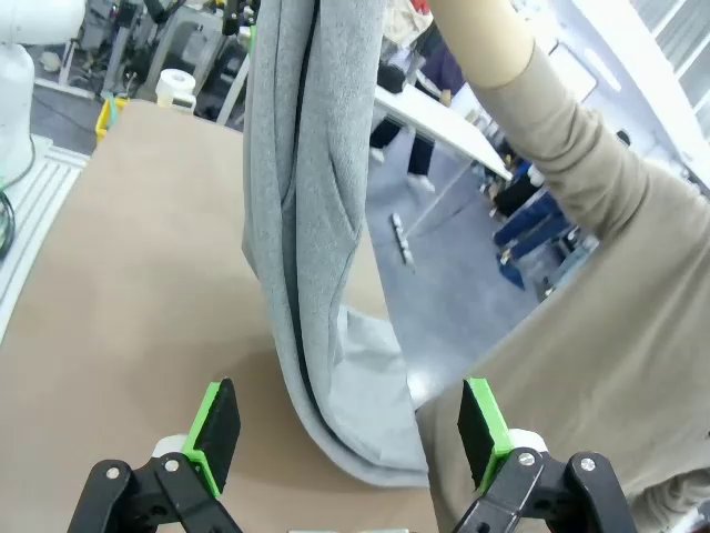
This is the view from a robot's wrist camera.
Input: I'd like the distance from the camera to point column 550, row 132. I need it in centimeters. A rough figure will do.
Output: I'd estimate 37 cm.
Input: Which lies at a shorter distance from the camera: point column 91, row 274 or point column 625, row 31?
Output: Point column 91, row 274 is closer.
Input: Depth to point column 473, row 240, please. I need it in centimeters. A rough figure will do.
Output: 330 cm.
